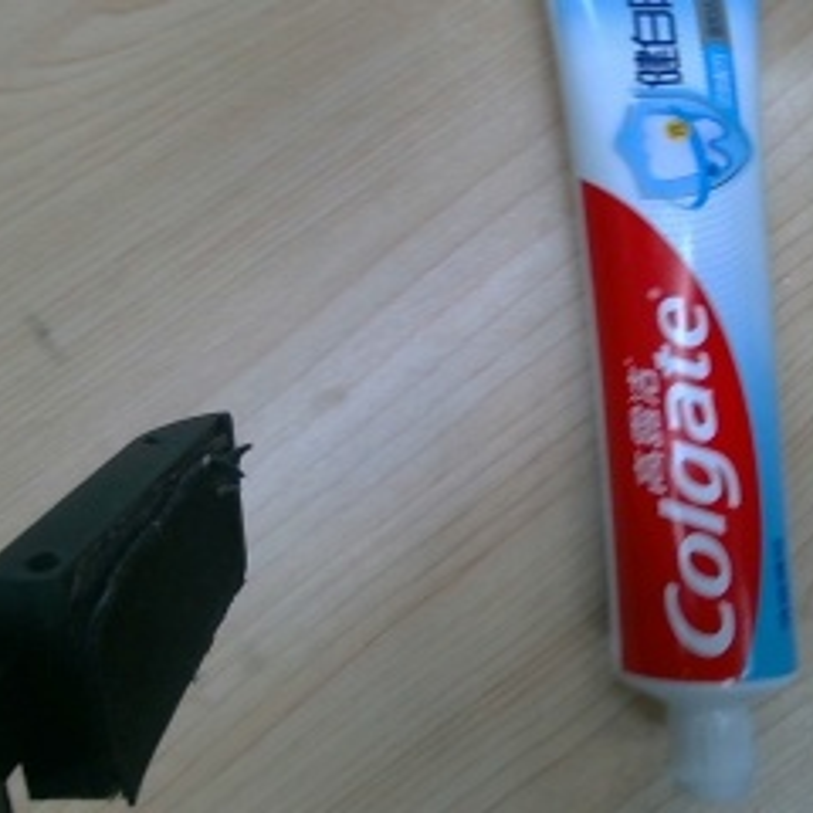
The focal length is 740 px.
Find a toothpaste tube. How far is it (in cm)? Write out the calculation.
Location: (655, 55)
Edges: (603, 402), (772, 392)
Size in the image = √((772 − 603)² + (402 − 392)²) = 169 px
True size ≈ 3.5 cm
Distance = focal length × true size / size in the image = 740 × 3.5 / 169 = 15.3 cm
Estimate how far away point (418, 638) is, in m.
0.179
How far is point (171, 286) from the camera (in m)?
0.190
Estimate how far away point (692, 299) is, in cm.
15.4
